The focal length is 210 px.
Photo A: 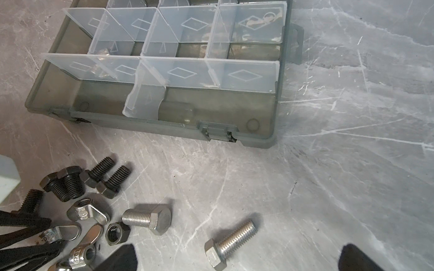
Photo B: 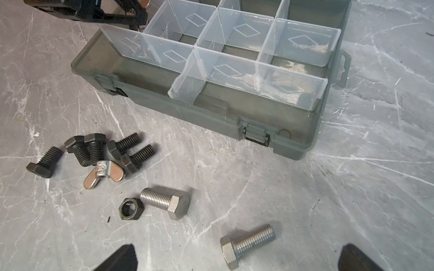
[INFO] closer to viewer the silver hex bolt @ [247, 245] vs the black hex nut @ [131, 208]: silver hex bolt
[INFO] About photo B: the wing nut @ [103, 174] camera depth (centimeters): 25.0
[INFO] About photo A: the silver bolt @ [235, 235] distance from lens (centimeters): 19.5
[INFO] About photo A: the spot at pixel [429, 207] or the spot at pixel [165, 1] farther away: spot at pixel [165, 1]
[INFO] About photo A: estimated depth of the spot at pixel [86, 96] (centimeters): 31.8
